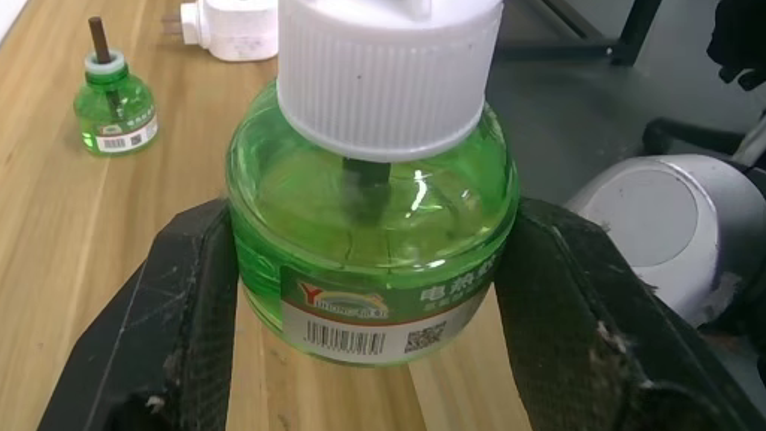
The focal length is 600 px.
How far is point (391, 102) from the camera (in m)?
0.066
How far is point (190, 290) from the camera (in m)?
0.069
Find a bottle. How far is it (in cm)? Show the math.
Pixel: (114, 105)
Edges: (77, 94), (138, 78)
Apparent size = sqrt((138 - 77)^2 + (94 - 78)^2) = 63 px
Real size ≈ 3.3 cm
Depth = focal length * real size / apparent size = 600 * 3.3 / 63 = 31.4 cm
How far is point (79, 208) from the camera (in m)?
0.291
